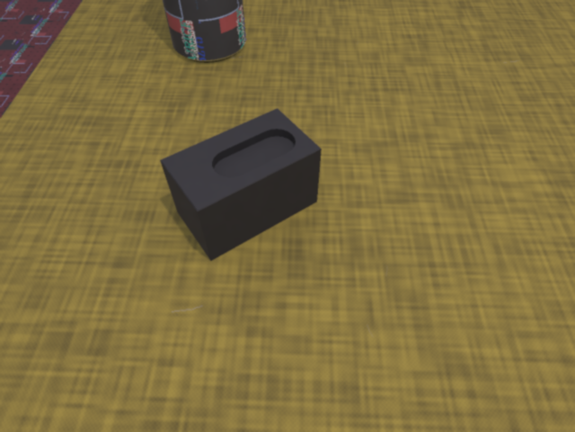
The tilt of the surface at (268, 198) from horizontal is 90 degrees.
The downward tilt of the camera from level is 52 degrees.
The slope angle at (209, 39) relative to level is 90 degrees.
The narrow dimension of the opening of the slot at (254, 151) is 2.2 centimeters.
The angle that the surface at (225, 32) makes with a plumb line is 0 degrees.
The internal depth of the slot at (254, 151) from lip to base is 0.6 centimeters.
